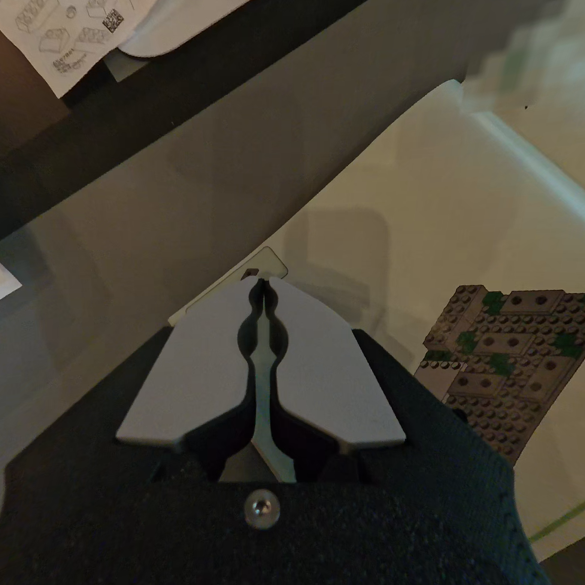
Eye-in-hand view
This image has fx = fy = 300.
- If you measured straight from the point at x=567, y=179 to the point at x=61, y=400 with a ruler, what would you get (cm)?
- I'd say 26.1 centimetres.
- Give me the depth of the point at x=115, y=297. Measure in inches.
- That's 6.0 inches.
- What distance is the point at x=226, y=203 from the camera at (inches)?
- Approximately 6.3 inches.
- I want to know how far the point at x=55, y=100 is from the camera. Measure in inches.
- Approximately 6.9 inches.
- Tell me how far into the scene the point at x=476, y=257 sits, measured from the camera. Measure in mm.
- It's about 138 millimetres away.
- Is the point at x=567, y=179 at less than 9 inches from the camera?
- Yes.
